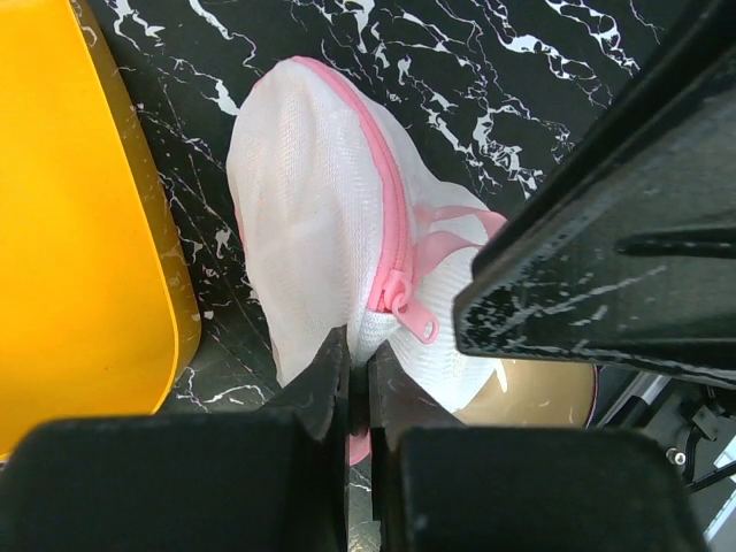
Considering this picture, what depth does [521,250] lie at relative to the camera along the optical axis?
0.077 m

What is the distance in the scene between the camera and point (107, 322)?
307 millimetres

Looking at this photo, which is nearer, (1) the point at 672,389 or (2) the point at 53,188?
(2) the point at 53,188

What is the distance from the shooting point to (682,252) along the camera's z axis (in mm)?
68

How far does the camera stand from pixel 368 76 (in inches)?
13.46

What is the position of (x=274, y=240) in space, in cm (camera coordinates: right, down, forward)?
(-3.5, -1.4, 16.4)

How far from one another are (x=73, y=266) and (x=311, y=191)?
24.4 centimetres

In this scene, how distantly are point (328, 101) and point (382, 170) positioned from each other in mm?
40

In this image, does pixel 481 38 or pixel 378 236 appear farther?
pixel 481 38

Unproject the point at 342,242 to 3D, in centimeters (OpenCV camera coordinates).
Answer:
(-0.8, -1.1, 12.6)

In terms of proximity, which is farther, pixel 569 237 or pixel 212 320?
pixel 212 320

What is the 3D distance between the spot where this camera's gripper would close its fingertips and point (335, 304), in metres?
0.025

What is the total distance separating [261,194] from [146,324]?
0.187 m

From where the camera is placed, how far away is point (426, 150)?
0.348 metres

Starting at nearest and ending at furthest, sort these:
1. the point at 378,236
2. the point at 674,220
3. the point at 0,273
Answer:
the point at 674,220 → the point at 378,236 → the point at 0,273

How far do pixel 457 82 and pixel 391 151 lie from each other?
25.9cm

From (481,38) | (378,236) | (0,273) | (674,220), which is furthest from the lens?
(481,38)

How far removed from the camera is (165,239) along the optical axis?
0.240 meters

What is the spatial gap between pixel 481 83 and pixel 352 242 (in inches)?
11.51

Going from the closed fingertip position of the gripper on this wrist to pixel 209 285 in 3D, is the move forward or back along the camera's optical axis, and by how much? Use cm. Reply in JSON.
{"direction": "forward", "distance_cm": 17.2}

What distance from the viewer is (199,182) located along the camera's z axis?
321 millimetres

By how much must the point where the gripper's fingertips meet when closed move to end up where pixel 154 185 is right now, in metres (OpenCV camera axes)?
(-0.127, -0.076, 0.119)

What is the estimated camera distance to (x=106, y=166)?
307 millimetres

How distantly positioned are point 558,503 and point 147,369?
1.070 feet

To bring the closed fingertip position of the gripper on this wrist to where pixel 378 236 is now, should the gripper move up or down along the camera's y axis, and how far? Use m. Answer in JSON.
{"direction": "up", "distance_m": 0.031}

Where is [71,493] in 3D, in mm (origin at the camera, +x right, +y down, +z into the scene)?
(-20, 15, 30)

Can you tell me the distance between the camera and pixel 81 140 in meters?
0.304
